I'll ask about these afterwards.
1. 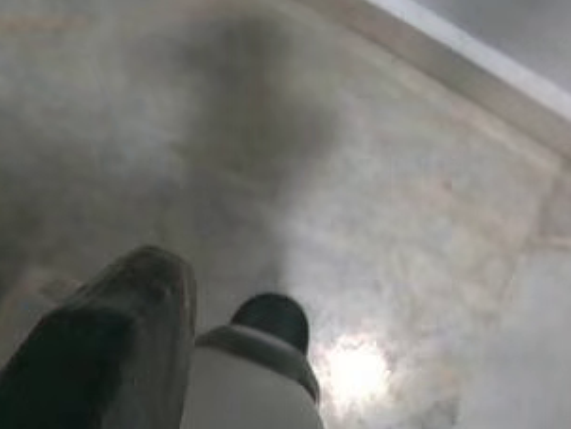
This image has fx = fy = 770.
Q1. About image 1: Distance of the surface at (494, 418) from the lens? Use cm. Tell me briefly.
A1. Somewhere near 59.4 cm.

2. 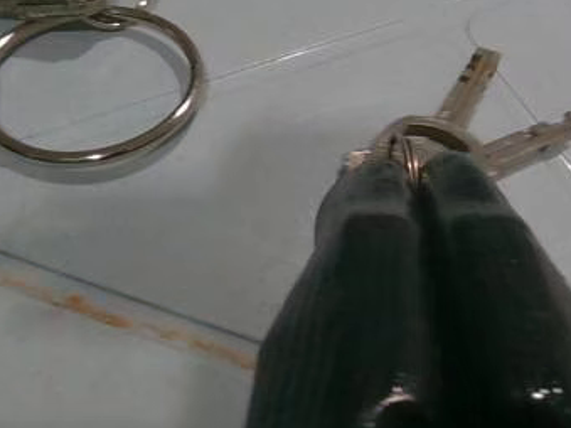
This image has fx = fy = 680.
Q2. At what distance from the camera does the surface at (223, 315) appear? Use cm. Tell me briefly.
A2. Close to 10.9 cm.

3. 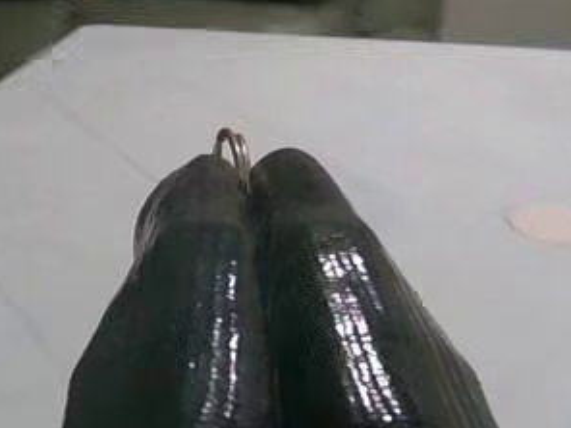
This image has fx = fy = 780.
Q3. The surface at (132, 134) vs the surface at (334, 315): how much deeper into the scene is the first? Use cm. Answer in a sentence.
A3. It's 43.6 cm farther away.

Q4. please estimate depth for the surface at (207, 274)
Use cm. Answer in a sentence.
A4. The depth is 6.6 cm.

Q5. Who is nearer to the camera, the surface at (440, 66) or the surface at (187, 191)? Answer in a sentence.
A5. The surface at (187, 191) sits closer.

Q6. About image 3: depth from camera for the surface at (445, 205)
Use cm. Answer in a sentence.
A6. I'd estimate 43.5 cm.

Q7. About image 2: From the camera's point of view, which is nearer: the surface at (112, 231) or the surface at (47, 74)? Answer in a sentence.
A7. The nearer one is the surface at (112, 231).

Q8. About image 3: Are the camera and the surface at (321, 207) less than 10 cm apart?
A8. yep

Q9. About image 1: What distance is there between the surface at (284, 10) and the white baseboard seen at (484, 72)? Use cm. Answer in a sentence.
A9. The distance is about 16.3 cm.

